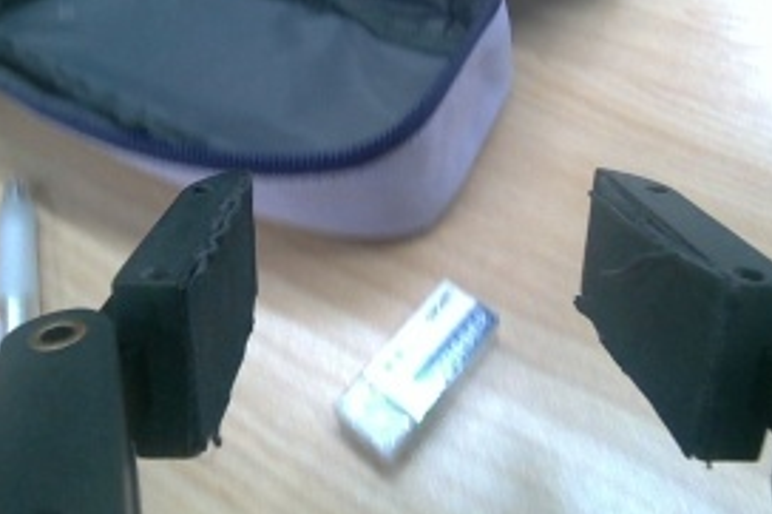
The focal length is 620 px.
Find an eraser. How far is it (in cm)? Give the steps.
Pixel: (412, 373)
Edges: (358, 443), (474, 300)
Apparent span = sqrt((474 - 358)**2 + (443 - 300)**2) = 184 px
Physical span ~ 4.4 cm
Depth = focal length * physical span / apparent span = 620 * 4.4 / 184 = 14.8 cm
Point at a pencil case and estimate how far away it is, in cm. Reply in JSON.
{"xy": [245, 24], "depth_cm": 25.1}
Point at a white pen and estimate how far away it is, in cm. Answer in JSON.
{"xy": [15, 293], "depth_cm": 17.6}
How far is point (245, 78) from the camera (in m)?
0.229
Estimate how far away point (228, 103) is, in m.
0.220
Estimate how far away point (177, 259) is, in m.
0.074
